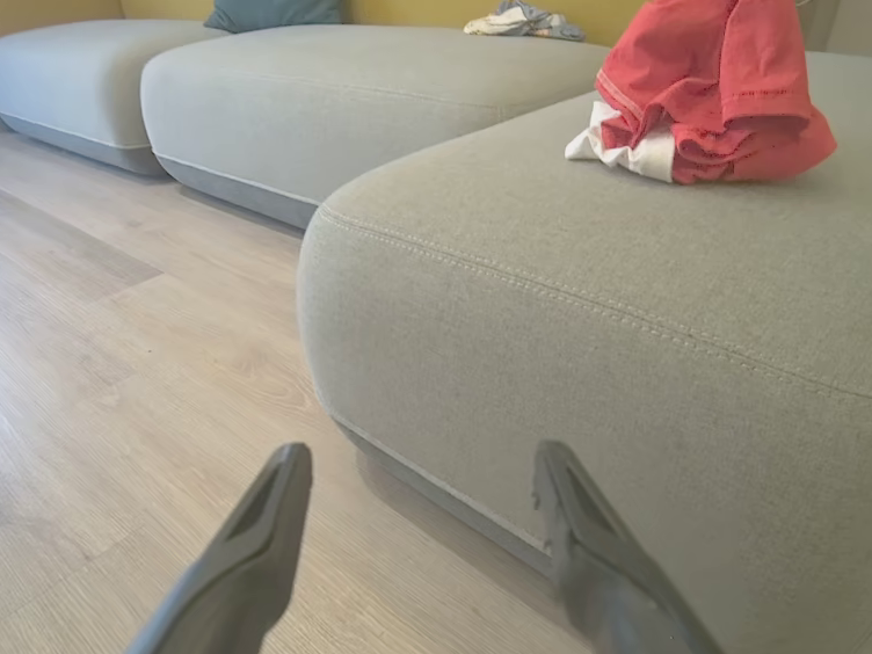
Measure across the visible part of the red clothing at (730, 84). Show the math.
Actual size ≈ 14.3 cm
Edge pixels: (597, 90), (807, 81)
Size in the image = √((807 - 597)² + (90 - 81)²) = 210 px
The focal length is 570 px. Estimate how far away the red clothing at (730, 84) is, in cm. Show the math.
Distance = focal length × actual size / size in the image = 570 × 14.3 / 210 = 38.8 cm
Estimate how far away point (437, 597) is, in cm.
57.9
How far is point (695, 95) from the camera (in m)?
0.41
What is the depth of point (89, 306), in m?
1.09
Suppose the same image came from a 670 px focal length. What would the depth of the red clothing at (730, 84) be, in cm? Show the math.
Distance = focal length × actual size / size in the image = 670 × 14.3 / 210 = 45.6 cm
